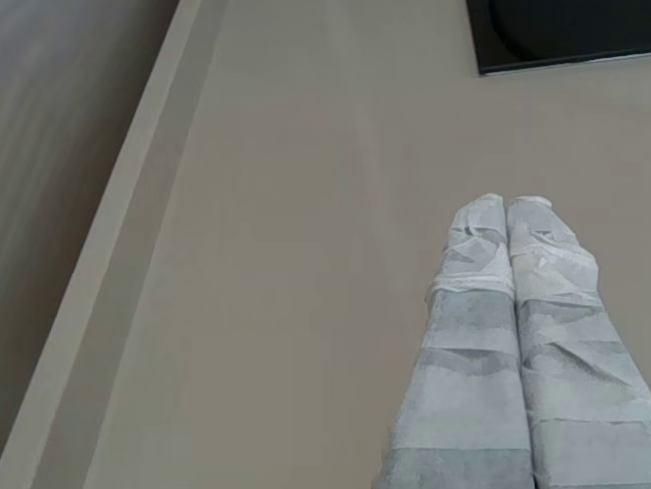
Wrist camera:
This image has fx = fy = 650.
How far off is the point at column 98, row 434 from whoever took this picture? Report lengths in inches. Roughly 11.6 inches from the viewpoint.
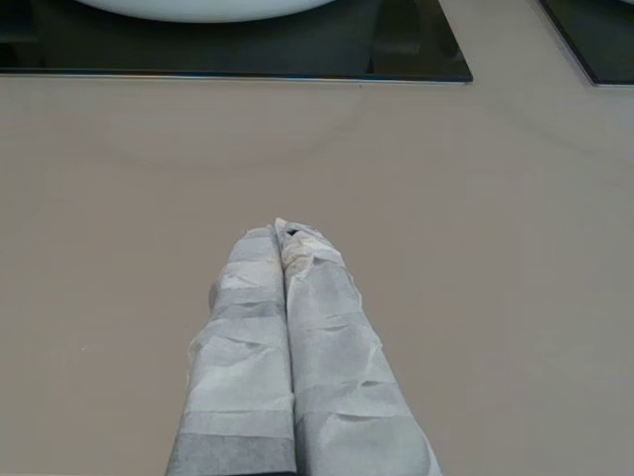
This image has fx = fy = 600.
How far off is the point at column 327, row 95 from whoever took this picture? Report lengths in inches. Roughly 12.4 inches from the viewpoint.
